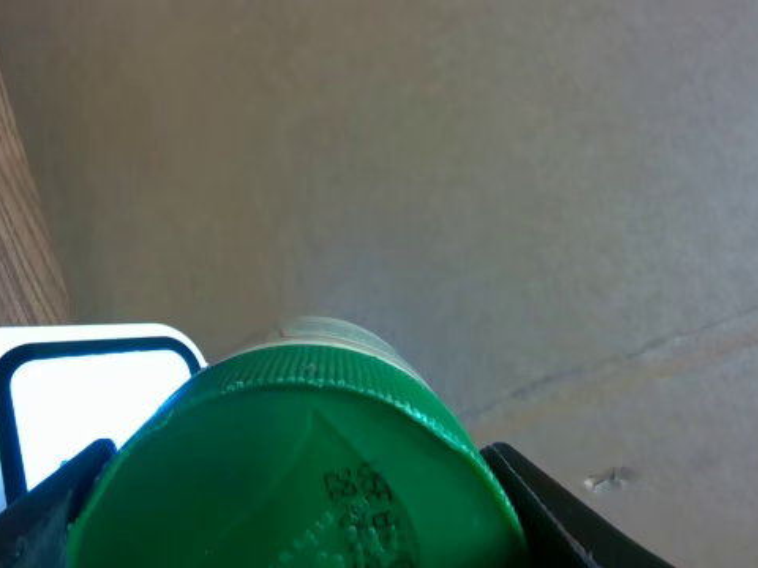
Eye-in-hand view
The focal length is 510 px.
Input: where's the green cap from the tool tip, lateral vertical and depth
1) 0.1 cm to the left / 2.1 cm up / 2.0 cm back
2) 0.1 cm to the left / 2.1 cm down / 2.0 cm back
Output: 1) 0.1 cm to the left / 2.1 cm up / 2.0 cm back
